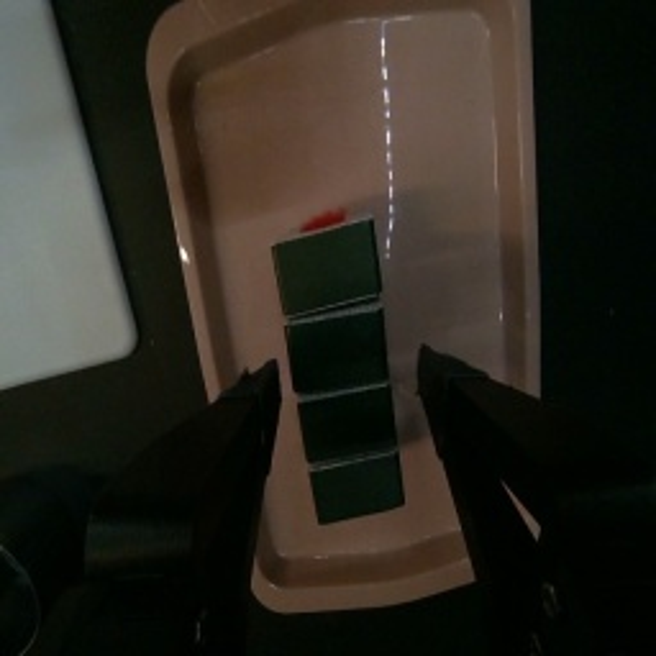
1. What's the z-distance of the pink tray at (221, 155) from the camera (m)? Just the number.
0.173
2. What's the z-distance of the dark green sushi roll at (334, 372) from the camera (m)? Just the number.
0.151
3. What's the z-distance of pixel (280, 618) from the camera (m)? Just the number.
0.224
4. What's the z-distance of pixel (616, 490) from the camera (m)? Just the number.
0.072
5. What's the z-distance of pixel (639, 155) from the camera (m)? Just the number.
0.177
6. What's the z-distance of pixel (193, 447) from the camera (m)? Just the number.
0.089
